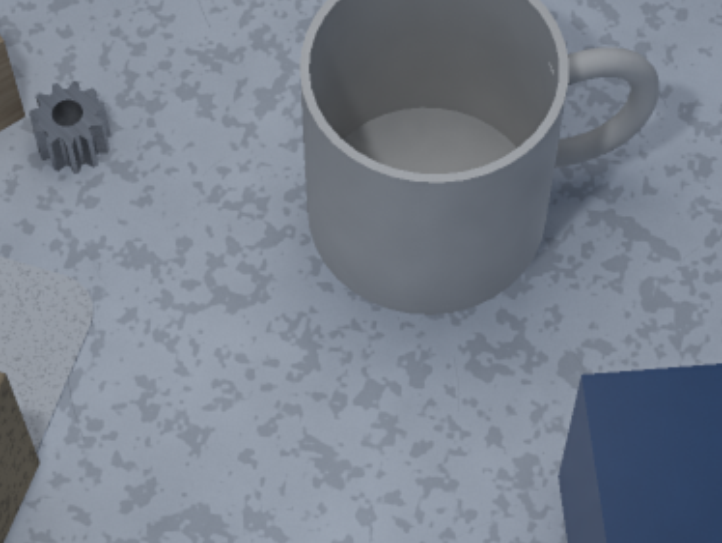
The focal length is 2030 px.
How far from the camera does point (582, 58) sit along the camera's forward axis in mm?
671

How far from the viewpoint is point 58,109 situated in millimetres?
740

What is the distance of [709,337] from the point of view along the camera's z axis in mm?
715

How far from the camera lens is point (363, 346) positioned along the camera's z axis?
71.3 cm

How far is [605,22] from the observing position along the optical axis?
0.776 metres

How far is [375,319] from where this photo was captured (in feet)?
2.357

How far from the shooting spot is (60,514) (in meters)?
0.685
